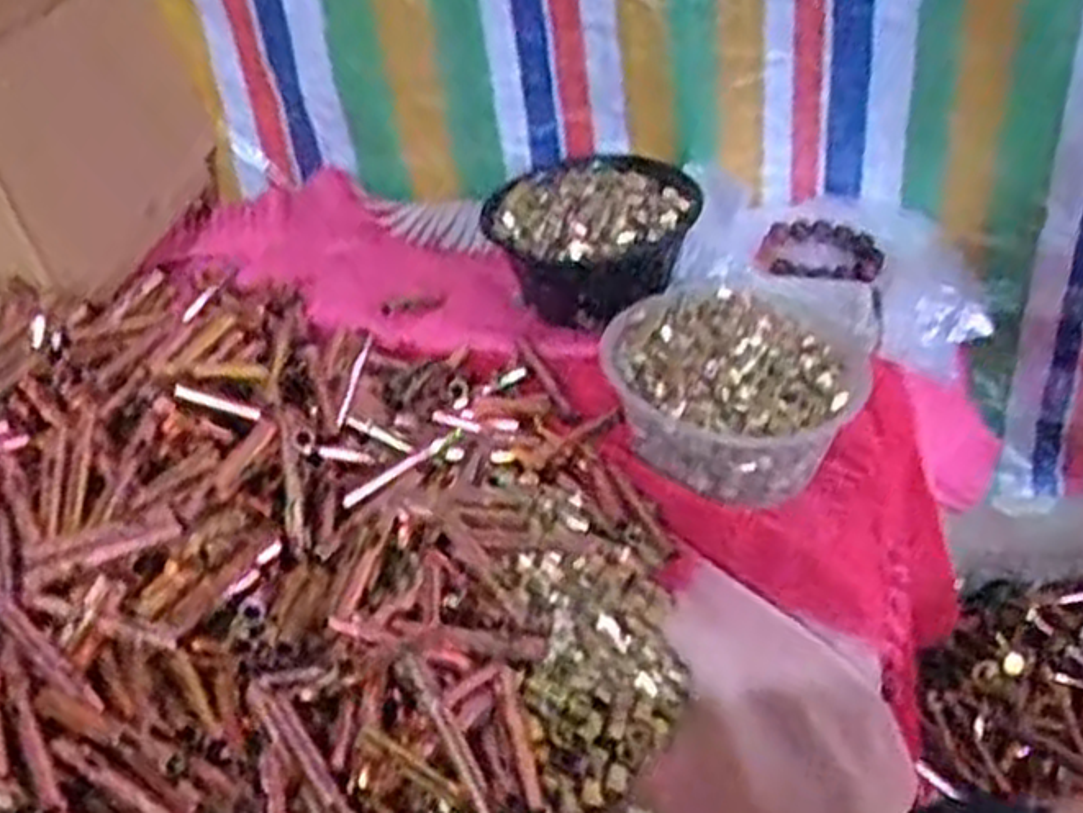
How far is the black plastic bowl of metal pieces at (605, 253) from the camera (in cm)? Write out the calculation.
Edges: (480, 211), (701, 211)
True size ≈ 17.6 cm
Size in pixels = 701 − 480 = 221 px
Focal length ≈ 1210 px
Depth = focal length × true size / size in pixels = 1210 × 17.6 / 221 = 96.4 cm
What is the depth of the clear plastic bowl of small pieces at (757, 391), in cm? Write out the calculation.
Edges: (599, 364), (873, 364)
True size ≈ 17.5 cm
Size in pixels = 873 − 599 = 274 px
Depth = focal length × true size / size in pixels = 1210 × 17.5 / 274 = 77.3 cm
